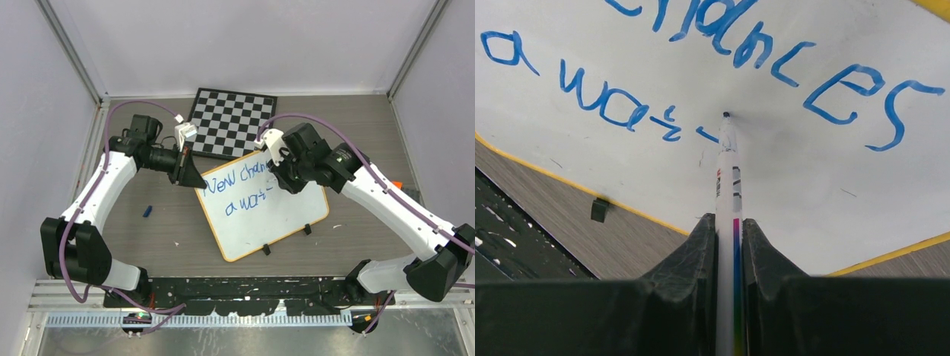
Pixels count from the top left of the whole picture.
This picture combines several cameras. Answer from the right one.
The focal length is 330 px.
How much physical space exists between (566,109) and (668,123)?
75mm

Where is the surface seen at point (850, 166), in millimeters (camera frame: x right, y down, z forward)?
(73, -6, 169)

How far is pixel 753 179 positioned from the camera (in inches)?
8.31

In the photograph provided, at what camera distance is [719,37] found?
0.441ft

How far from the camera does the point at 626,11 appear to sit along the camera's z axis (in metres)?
0.141

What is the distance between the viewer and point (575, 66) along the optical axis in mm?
182

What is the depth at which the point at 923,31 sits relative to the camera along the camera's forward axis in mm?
104

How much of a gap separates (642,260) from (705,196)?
0.159 m

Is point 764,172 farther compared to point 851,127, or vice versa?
point 764,172

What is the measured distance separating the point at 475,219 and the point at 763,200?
30.8cm

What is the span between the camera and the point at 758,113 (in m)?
0.162

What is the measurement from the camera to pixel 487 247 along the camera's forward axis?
1.189 feet

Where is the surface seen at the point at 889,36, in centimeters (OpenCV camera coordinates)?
(6.1, -4.9, 10.9)

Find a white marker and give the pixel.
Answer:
(728, 180)

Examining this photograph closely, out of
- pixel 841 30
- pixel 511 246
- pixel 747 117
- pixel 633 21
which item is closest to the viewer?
pixel 841 30

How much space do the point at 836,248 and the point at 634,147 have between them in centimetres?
16.8

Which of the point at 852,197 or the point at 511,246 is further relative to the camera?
the point at 511,246

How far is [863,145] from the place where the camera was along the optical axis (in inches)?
6.07
